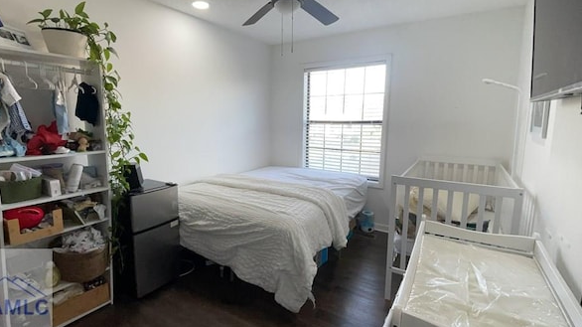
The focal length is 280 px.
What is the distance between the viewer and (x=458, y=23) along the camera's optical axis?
3.08 meters

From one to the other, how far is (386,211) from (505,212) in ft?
4.71

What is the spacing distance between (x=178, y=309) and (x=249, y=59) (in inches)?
125

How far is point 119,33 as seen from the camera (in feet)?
7.86

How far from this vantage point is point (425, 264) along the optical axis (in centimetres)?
114

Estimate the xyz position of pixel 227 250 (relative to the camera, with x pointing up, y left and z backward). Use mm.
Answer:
(-681, 494, -2182)

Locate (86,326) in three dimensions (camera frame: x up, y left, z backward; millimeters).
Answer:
(-1097, 1376, -1853)

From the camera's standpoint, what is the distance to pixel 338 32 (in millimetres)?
3645

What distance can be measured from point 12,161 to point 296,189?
2.05 meters

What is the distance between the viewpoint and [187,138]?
3.13 meters

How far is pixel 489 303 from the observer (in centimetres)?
91

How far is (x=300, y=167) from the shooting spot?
4295 mm

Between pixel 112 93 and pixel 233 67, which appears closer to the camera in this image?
pixel 112 93

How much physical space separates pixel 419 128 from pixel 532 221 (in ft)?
5.99

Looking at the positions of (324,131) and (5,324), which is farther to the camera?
(324,131)

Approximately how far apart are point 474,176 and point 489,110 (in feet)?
2.33

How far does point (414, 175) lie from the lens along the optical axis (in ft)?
10.7

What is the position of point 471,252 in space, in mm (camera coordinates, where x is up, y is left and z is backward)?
(-386, -778, -1254)

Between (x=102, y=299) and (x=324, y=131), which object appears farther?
(x=324, y=131)

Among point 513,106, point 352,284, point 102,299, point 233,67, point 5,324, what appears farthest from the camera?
point 233,67

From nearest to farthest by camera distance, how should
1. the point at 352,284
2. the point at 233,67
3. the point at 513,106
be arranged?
the point at 352,284, the point at 513,106, the point at 233,67

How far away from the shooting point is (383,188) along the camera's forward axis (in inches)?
145

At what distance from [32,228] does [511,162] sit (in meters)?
3.92
